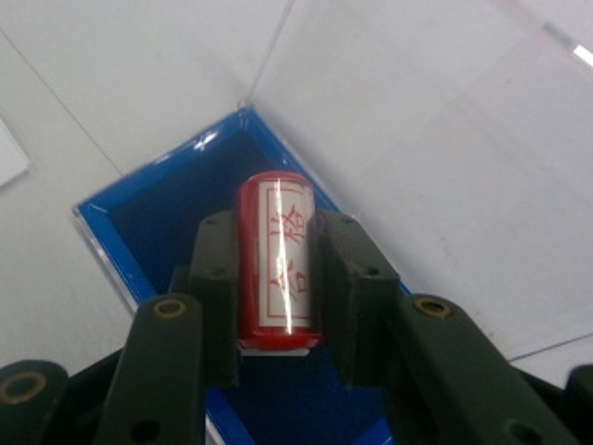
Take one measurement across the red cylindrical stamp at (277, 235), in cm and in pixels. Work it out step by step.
Actual span ≈ 4.1 cm
Edges: (277, 171), (279, 349)
Span in the image = √((279 − 277)² + (349 − 171)²) = 178 px
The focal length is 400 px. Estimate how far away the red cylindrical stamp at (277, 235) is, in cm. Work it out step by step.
Depth = focal length × actual span / span in the image = 400 × 4.1 / 178 = 9.2 cm
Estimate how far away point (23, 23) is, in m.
0.211
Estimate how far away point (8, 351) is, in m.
0.151
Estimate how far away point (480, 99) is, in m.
0.196
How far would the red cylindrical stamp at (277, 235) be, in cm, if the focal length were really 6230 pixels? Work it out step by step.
Depth = focal length × actual span / span in the image = 6230 × 4.1 / 178 = 143.5 cm
